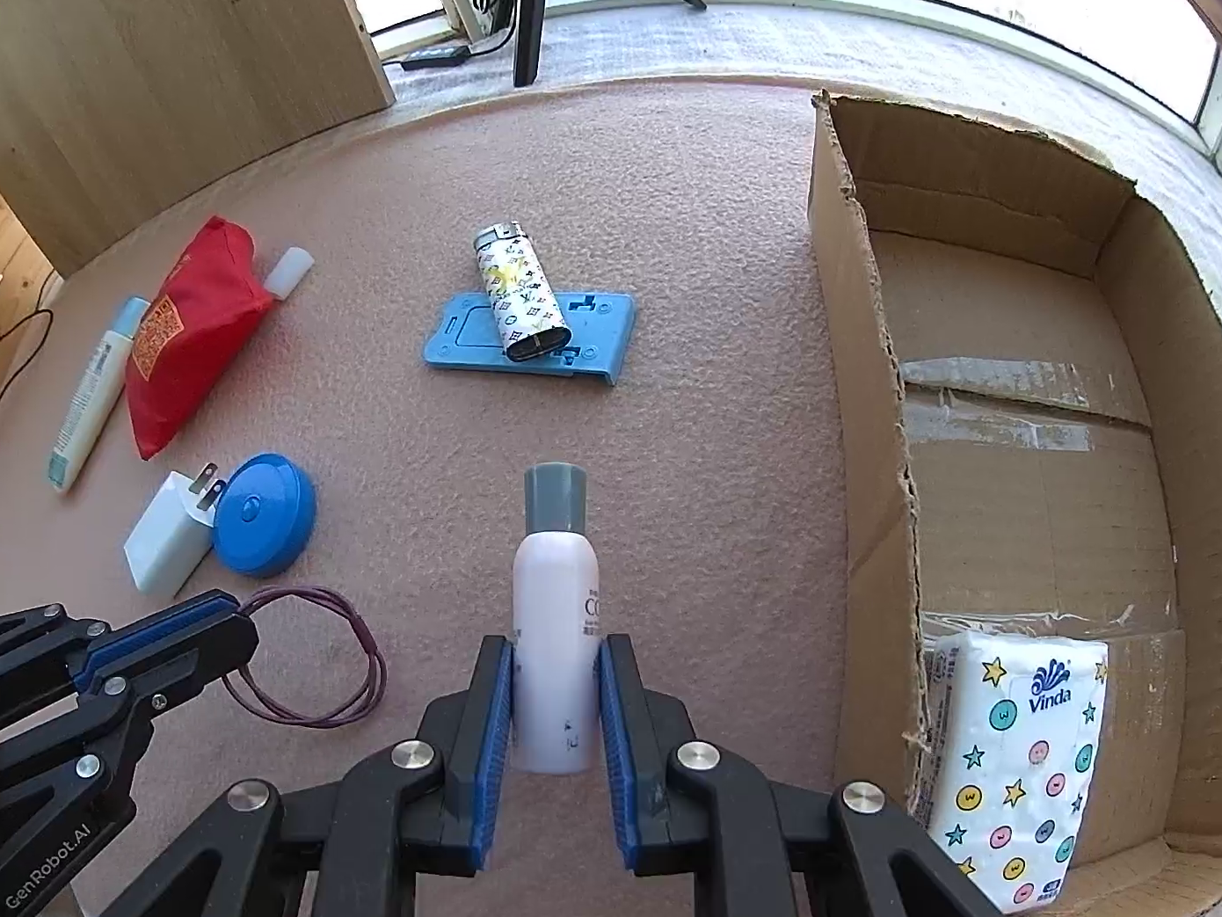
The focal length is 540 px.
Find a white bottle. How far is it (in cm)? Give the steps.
Position in the image: (554, 632)
Edges: (557, 462), (557, 775)
Size in the image = 775 - 462 = 313 px
Real size ≈ 7.2 cm
Distance = focal length · real size / size in the image = 540 · 7.2 / 313 = 12.4 cm
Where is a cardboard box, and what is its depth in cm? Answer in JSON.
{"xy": [869, 395], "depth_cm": 11.6}
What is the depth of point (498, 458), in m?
0.185
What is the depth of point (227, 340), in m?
0.218
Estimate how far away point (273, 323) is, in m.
0.247
